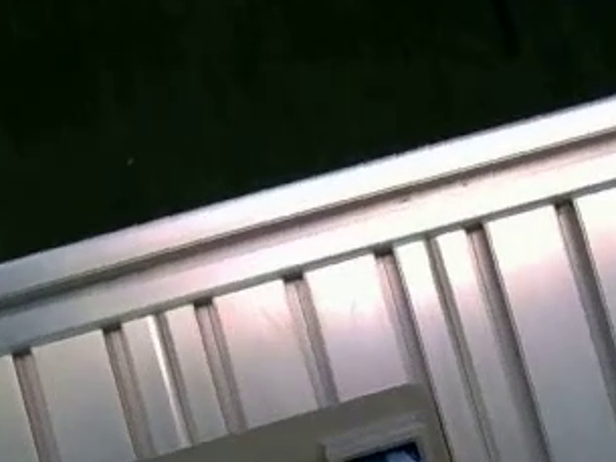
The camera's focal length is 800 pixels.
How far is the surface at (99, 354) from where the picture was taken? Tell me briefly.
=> The camera is 0.334 m from the surface at (99, 354).
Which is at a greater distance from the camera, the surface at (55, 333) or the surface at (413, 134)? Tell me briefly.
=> The surface at (413, 134) is more distant.
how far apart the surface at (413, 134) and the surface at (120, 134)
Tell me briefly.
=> Approximately 0.414 m.
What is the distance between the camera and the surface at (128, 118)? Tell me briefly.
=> About 1.172 m from the camera.
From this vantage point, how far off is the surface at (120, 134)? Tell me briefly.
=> Approximately 1.168 m.
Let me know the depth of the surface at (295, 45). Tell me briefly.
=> About 1.185 m from the camera.
